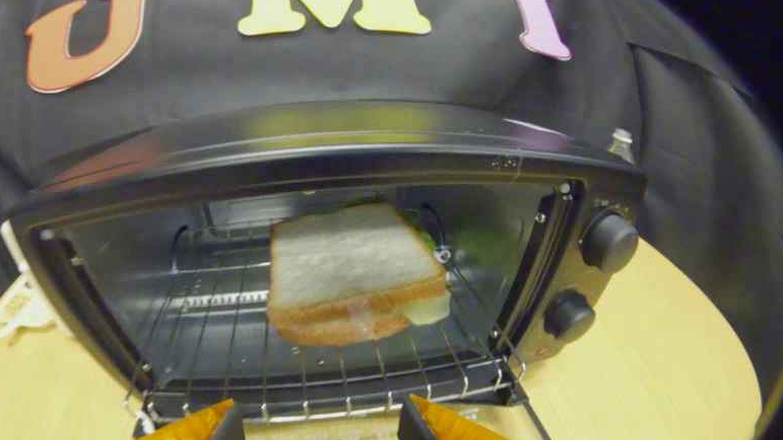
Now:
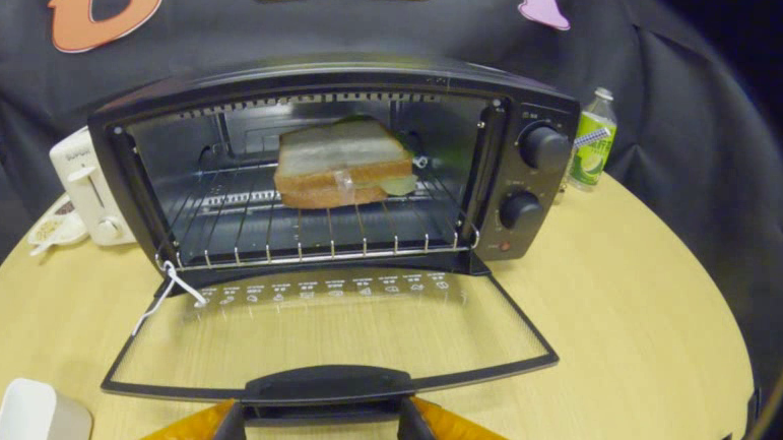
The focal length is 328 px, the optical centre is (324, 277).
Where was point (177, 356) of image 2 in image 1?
out of view
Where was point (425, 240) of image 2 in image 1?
[452, 354]
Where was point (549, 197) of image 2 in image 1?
[598, 293]
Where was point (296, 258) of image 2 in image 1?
[297, 383]
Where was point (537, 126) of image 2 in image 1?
[606, 215]
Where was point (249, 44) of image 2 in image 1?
[233, 90]
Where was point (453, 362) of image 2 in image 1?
out of view
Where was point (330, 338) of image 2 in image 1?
out of view
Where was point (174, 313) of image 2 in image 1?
out of view
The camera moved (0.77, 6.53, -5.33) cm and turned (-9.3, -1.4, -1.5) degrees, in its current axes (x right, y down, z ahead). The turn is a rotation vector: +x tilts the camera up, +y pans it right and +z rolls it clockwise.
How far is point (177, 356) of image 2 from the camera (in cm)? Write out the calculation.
Match in image 1: out of view, so can't triangulate
Depth ≈ 23.0 cm
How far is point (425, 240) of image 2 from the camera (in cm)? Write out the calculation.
Match in image 1: (452, 354)
Lens distortion: too large to triangulate
Depth ≈ 25.8 cm
